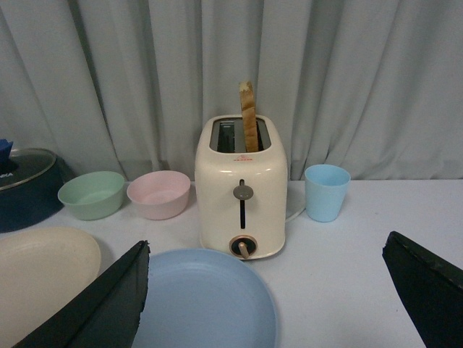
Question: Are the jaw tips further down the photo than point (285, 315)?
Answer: no

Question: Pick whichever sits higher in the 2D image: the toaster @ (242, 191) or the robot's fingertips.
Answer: the toaster @ (242, 191)

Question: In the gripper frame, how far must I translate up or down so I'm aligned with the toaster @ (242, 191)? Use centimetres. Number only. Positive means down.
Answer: 12.2

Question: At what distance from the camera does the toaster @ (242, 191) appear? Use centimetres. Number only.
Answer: 35.3

